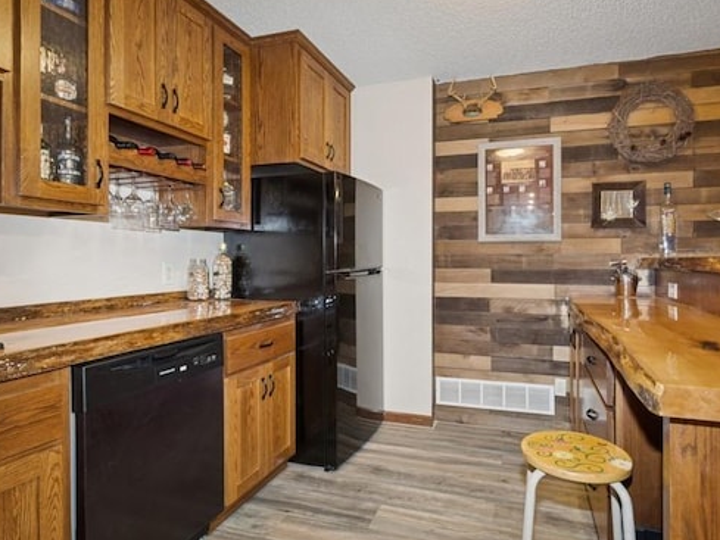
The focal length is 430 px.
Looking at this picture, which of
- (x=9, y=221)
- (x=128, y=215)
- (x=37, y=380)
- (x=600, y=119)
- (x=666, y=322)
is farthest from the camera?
(x=600, y=119)

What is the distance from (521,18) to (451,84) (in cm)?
90

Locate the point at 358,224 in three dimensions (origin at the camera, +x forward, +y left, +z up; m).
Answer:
(2.78, 0.00, 0.29)

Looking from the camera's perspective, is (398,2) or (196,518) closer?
(196,518)

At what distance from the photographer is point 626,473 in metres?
1.17

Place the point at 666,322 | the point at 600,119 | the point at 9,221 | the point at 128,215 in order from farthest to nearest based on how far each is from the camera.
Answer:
the point at 600,119
the point at 128,215
the point at 9,221
the point at 666,322

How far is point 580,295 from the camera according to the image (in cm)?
280

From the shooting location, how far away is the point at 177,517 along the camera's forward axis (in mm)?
1697

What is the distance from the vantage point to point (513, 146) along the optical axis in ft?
10.1

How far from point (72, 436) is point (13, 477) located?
0.18 meters

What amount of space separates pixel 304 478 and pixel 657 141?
3.07 m

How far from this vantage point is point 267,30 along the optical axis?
8.53 ft

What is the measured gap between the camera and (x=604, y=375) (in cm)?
159

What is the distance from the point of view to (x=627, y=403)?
4.81 feet

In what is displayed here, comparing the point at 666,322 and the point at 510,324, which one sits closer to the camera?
the point at 666,322

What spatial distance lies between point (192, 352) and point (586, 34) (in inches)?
109

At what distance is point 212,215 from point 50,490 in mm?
1407

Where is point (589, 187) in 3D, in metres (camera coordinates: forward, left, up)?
(2.95, -1.60, 0.57)

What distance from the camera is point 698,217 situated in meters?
2.76

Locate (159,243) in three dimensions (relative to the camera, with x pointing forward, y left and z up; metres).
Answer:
(2.46, 1.10, 0.15)

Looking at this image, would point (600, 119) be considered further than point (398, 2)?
Yes

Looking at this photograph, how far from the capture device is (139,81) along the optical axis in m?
1.92

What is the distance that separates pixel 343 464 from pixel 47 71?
2330mm
